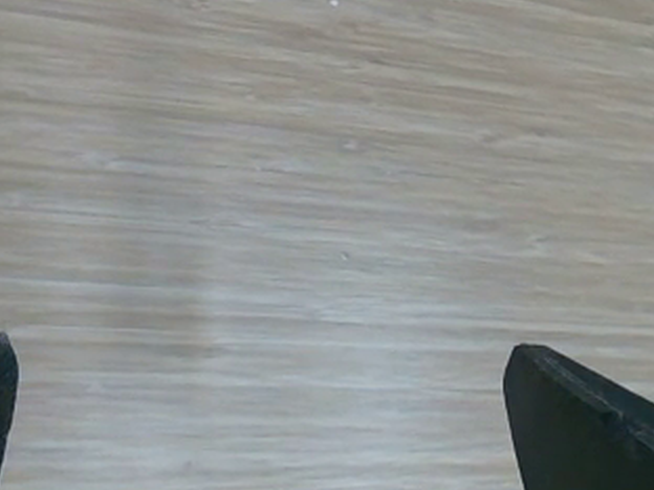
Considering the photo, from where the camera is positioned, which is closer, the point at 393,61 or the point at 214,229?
the point at 214,229

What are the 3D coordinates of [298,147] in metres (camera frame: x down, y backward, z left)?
(-0.041, -0.349, 0.012)

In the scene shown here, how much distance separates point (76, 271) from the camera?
31.8cm

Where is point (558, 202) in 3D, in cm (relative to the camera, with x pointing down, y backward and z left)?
(-2.0, -39.3, -10.9)

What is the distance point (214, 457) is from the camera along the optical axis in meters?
0.34

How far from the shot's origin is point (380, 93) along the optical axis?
1.189ft

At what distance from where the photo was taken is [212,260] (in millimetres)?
336

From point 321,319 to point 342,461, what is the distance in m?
0.06

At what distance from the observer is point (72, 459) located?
0.32m

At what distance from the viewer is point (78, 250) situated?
31.8cm

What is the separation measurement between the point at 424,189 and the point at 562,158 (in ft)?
0.24

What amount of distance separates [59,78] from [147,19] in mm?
43

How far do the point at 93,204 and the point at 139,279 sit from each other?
0.04 meters

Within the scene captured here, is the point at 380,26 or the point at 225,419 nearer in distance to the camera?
the point at 225,419

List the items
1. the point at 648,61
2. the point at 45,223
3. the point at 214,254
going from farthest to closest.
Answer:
the point at 648,61
the point at 214,254
the point at 45,223

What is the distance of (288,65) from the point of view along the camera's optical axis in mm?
348

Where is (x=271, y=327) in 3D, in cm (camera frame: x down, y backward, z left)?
(3.5, -34.5, 2.4)

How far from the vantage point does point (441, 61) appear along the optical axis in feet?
1.22

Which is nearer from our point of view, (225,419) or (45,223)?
(45,223)

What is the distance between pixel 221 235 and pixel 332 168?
0.06 meters

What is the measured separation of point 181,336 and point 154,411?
0.03 m

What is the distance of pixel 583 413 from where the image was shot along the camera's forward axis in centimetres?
11.5

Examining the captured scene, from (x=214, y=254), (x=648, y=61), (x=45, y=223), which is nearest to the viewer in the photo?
(x=45, y=223)
